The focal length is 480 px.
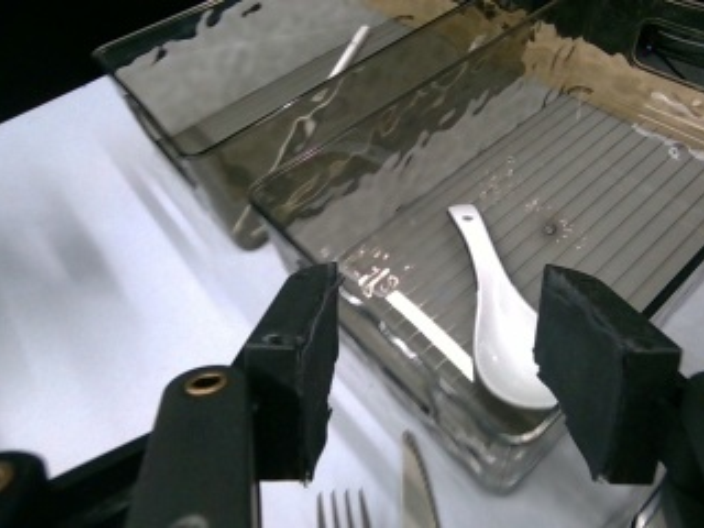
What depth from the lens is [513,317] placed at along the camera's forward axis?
0.220 metres

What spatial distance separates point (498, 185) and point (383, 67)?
9.8cm

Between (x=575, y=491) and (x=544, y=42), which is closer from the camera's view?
(x=575, y=491)

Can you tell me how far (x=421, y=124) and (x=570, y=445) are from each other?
176mm

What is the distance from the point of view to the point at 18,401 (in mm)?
266

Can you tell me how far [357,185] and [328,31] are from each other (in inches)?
8.66

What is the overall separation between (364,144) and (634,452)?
197 millimetres

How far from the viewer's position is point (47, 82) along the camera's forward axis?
536mm

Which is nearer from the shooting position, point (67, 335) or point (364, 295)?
point (364, 295)

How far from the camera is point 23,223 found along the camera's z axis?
0.356 meters

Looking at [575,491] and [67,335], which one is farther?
[67,335]

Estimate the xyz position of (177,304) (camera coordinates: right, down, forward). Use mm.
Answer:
(-100, 23, 284)

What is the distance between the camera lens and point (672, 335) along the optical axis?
213 millimetres

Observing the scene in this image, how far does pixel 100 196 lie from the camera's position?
359mm

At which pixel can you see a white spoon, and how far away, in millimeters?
[498,331], 217 millimeters

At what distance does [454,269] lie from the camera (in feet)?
0.850

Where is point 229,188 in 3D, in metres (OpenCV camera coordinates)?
(-0.063, -0.040, 0.256)

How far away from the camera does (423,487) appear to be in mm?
195
